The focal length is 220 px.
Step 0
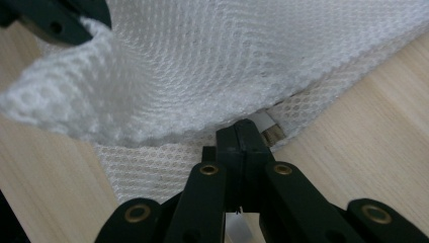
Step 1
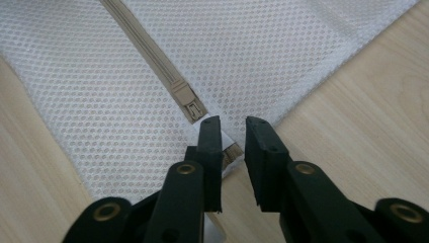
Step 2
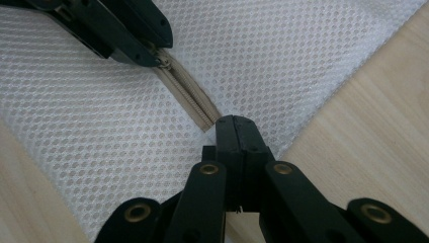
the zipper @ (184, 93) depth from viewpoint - 4.7 inches
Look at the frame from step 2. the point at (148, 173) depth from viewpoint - 3.8 inches
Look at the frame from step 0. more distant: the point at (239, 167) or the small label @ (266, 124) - the small label @ (266, 124)
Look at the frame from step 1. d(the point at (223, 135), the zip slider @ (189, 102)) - 1.1 inches
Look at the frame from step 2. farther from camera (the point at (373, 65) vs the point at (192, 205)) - the point at (373, 65)
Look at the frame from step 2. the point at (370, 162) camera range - 4.6 inches
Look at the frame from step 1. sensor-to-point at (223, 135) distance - 4.9 inches
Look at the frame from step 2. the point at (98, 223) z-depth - 3.7 inches
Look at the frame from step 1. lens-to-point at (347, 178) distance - 5.2 inches
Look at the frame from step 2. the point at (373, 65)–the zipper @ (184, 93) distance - 4.4 inches
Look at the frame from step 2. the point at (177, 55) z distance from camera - 4.9 inches
